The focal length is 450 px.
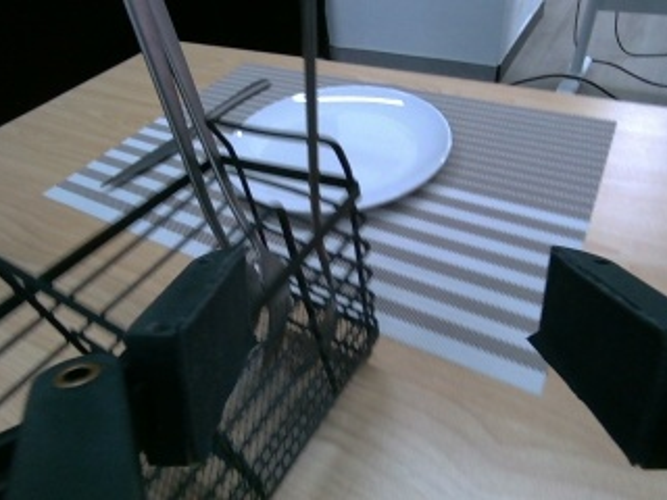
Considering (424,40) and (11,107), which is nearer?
(11,107)

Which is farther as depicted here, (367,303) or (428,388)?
(428,388)

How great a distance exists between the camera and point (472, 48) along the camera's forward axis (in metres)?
1.711

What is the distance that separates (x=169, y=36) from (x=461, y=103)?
1.099 feet

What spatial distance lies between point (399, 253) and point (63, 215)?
0.298m

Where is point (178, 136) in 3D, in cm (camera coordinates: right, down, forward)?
(-6.6, -4.9, 19.6)

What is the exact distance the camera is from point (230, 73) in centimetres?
58.4

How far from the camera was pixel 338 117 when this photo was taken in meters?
0.458

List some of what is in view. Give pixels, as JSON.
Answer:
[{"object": "wire caddy", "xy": [259, 344]}]

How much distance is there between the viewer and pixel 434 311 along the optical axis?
0.923ft

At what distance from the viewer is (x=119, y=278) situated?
0.341m

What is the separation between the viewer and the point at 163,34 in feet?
0.643

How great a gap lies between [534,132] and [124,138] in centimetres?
41.8

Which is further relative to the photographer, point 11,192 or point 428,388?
point 11,192

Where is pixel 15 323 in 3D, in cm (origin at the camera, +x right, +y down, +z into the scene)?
(-22.1, 5.2, 32.5)

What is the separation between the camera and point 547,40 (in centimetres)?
195.6

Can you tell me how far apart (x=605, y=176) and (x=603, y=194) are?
0.025 metres

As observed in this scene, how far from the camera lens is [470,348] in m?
0.260
